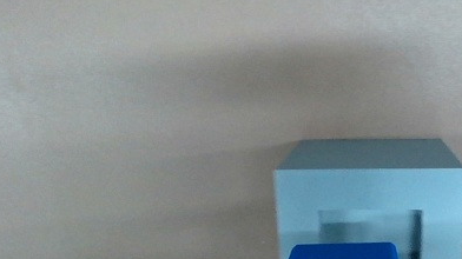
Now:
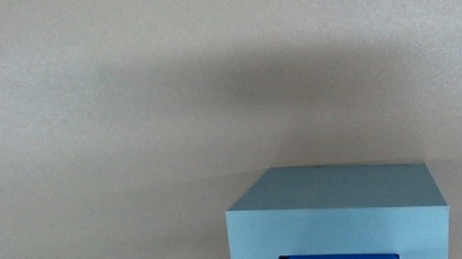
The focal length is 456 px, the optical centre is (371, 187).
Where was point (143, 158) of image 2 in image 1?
[183, 128]
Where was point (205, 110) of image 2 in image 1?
[243, 84]
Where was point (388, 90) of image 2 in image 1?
[412, 68]
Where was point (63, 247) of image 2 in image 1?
[105, 212]
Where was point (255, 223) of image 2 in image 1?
[301, 180]
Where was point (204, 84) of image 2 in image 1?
[242, 60]
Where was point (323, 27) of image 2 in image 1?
[354, 9]
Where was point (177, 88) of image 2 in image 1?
[217, 64]
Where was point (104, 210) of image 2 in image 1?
[145, 177]
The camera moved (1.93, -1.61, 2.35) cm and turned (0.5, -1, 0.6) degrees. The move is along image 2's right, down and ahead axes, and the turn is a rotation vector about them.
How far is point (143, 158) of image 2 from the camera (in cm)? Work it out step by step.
In image 1: (183, 128)
Lens distortion: small
Without the rotation = (183, 128) rotated by (-0.5, 1, -0.6) degrees = (192, 134)
Parallax in x = 192 − 143 = 49 px
Pixels from centre = 192 − 371 = -179 px
Depth = (focal length × move right − pixels from centre × move ahead) ÷ parallax = (456 × 1.93 − (-179) × 2.35) ÷ 49 = (880.08 − (-420.65)) ÷ 49 = 1300.73 ÷ 49 = 26.5 cm
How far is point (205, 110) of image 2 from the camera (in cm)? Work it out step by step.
In image 1: (243, 84)
Lens distortion: small
Without the rotation = (243, 84) rotated by (-0.5, 1, -0.6) degrees = (251, 90)
Parallax in x = 251 − 205 = 46 px
Pixels from centre = 251 − 371 = -120 px
Depth = (focal length × move right − pixels from centre × move ahead) ÷ parallax = (456 × 1.93 − (-120) × 2.35) ÷ 46 = (880.08 − (-282)) ÷ 46 = 1162.08 ÷ 46 = 25.3 cm
